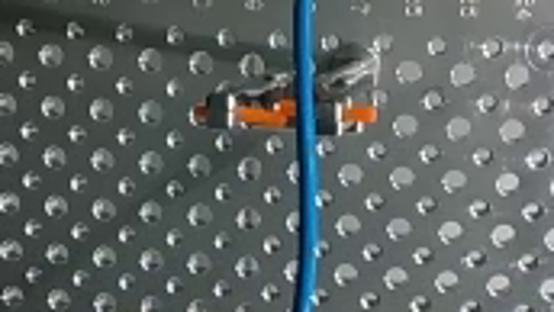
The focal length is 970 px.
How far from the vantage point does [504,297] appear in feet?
1.217

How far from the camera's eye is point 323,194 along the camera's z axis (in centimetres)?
38.1

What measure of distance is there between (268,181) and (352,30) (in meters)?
0.066

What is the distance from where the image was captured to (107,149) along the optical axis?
0.391 m

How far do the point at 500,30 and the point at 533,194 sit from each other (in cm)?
6.2

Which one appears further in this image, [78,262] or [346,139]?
[78,262]

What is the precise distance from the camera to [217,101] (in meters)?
0.215

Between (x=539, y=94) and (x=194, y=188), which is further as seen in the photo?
(x=194, y=188)

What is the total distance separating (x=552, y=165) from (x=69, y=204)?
0.191 m

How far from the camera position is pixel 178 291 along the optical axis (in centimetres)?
39.6

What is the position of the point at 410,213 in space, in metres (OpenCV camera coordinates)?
(0.052, 0.022, 0.373)

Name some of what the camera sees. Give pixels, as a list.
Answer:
- orange clip (291,110)
- thin blue cable (310,162)

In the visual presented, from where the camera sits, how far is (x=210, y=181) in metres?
0.385

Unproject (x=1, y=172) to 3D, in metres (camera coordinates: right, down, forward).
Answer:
(-0.112, 0.007, 0.400)

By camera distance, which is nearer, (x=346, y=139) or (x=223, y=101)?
(x=223, y=101)

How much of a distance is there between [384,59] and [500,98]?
0.149 ft

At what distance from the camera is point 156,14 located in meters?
0.380

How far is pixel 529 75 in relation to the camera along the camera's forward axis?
35.8 cm
